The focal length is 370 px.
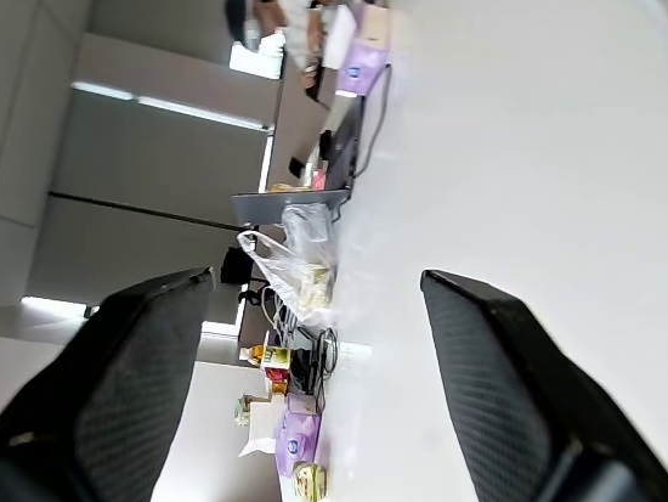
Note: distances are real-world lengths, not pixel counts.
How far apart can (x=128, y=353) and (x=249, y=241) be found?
730mm

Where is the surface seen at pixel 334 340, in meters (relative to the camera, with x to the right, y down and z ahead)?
(0.001, 0.170, 0.687)

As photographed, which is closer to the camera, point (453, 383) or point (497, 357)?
point (497, 357)

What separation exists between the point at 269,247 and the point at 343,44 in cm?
42.4

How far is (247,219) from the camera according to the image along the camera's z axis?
86.5 centimetres

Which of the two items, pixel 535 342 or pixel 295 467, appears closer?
pixel 535 342

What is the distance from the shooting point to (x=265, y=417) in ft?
2.28

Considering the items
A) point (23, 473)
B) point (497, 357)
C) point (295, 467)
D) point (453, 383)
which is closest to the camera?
point (23, 473)

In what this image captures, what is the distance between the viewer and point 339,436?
55.4cm

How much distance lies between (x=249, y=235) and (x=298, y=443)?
0.41 metres

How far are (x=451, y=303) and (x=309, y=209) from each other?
2.484 ft

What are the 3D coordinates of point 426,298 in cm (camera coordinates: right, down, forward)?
(2.6, 1.3, 10.3)

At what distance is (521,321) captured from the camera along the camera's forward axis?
6.7 cm

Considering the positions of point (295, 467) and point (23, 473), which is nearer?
point (23, 473)

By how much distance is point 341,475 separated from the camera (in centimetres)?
50.7

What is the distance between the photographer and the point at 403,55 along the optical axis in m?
0.57

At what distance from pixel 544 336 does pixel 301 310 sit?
0.74 metres

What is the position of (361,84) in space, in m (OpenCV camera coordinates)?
(0.054, -0.330, 0.743)

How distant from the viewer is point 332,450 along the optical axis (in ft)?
1.89

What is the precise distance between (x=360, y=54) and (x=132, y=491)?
0.74 metres

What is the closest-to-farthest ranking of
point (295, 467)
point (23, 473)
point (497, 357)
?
point (23, 473) < point (497, 357) < point (295, 467)

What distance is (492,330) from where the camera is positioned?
0.07m

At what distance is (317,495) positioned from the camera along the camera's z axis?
21.88 inches
